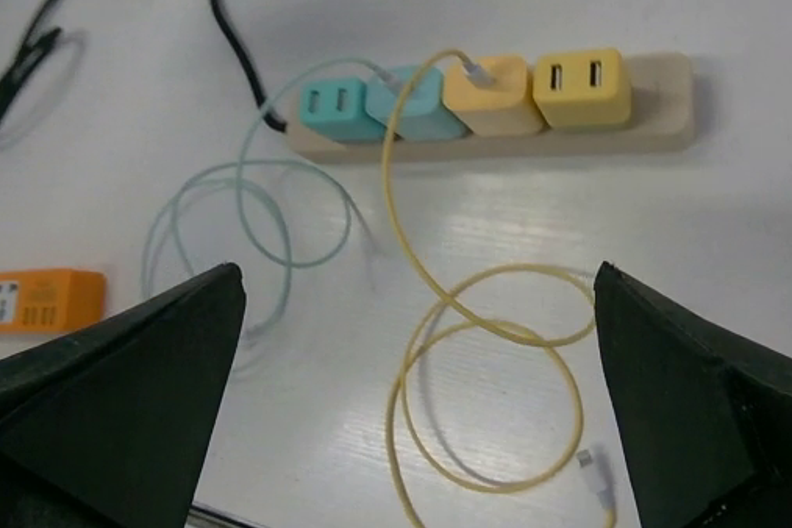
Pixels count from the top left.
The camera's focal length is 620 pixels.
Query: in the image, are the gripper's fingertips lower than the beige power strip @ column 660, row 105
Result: yes
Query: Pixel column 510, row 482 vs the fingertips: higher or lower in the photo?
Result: lower
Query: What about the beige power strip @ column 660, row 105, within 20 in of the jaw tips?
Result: yes
